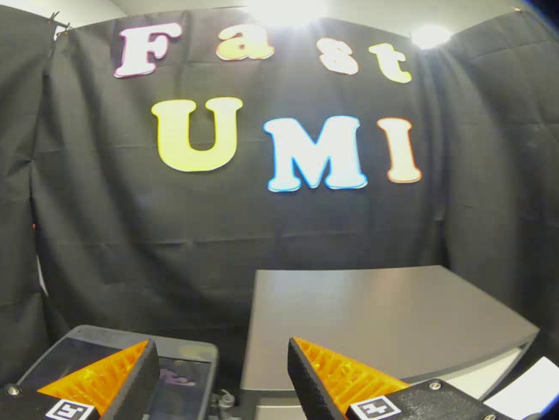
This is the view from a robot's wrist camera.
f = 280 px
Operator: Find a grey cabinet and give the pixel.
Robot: <382, 328>
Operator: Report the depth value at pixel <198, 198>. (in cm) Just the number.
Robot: 94.1
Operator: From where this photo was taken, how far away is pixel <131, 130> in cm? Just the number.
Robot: 87.0
